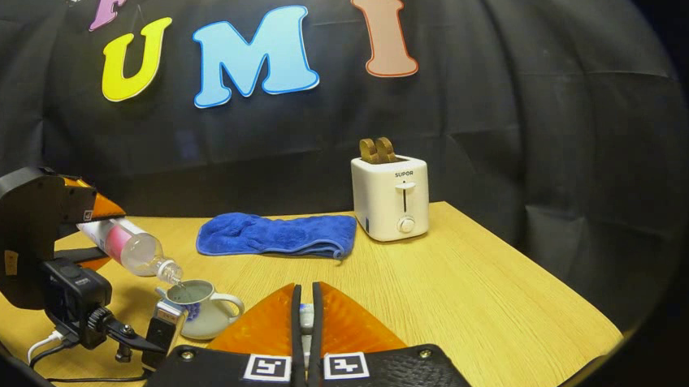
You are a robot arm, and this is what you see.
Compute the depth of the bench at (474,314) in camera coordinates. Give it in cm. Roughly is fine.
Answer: Roughly 24 cm from the viewpoint.
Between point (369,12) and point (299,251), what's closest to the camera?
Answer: Point (299,251), by the look of it.
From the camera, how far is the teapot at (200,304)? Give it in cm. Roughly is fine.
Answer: It's roughly 21 cm from the lens.
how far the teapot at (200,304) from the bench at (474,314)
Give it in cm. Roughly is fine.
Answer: Around 29 cm, point to point.
